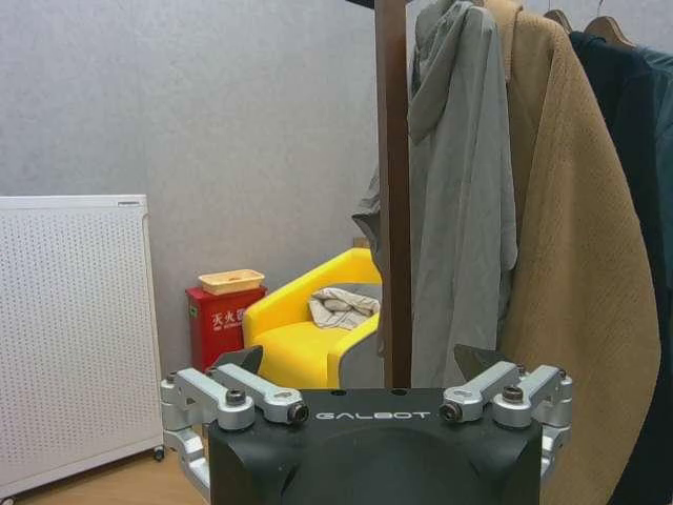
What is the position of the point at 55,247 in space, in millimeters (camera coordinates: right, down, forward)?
(-944, -34, 1361)

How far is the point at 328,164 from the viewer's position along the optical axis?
2.46 metres

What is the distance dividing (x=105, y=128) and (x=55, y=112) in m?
0.18

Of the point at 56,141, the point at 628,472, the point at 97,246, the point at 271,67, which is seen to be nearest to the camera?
the point at 628,472

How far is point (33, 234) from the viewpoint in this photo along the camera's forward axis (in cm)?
132.2

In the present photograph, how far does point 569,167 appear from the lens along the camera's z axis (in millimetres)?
453

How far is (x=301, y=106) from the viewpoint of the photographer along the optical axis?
2.31 m

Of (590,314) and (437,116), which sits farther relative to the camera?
(437,116)

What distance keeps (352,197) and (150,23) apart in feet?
4.48

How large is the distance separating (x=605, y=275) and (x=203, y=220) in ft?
6.17

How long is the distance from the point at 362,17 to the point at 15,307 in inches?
91.39

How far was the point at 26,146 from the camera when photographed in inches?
63.42

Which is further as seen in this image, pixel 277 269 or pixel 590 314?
pixel 277 269

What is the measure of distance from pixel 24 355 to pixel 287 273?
1283 mm

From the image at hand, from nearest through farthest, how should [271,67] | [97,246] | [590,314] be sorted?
[590,314] → [97,246] → [271,67]

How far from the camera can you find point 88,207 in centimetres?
141.0

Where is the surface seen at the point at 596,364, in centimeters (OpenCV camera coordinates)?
(28.7, 11.9, 45.8)

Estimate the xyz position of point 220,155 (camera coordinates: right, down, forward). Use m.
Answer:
(-0.596, -0.515, 2.069)

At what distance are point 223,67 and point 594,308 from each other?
81.03 inches

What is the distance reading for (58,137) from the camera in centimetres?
166.8

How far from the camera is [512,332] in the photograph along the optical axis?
478 mm

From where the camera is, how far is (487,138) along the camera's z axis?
0.44 m

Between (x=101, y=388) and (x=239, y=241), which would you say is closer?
(x=101, y=388)
